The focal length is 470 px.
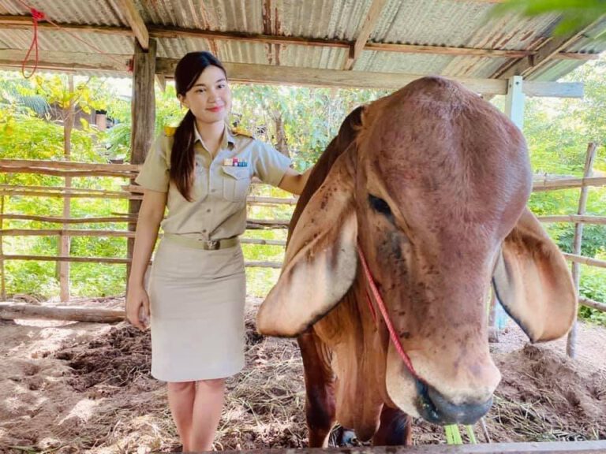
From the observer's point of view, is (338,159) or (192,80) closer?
(338,159)

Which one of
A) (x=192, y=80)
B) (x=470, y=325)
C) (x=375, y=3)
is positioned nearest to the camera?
(x=470, y=325)

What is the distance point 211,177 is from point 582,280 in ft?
25.7

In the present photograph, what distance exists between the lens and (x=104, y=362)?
13.5ft

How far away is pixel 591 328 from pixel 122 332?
19.9 feet

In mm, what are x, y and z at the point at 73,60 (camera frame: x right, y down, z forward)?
(-2433, -1771, 4953)

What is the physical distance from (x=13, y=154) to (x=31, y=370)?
184 inches

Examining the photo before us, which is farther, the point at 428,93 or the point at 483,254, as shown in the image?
the point at 428,93

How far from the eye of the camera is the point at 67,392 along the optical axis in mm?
3492

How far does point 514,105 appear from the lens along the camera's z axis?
205 inches

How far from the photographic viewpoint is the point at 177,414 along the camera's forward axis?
227 centimetres

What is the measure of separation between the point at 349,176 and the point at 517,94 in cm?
460

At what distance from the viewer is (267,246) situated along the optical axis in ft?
29.2

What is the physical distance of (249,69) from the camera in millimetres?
4840

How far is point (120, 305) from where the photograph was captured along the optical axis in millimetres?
5875

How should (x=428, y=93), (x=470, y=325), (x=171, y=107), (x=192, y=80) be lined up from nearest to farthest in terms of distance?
(x=470, y=325), (x=428, y=93), (x=192, y=80), (x=171, y=107)

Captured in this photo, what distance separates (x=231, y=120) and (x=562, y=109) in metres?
9.95

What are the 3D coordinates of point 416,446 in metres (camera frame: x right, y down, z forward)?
(0.30, 0.59, 1.25)

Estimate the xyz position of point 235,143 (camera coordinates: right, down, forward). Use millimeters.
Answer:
(-322, -397, 2227)

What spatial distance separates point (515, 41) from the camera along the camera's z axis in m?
4.61

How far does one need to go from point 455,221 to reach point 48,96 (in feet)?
27.7

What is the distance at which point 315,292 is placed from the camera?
4.42 feet
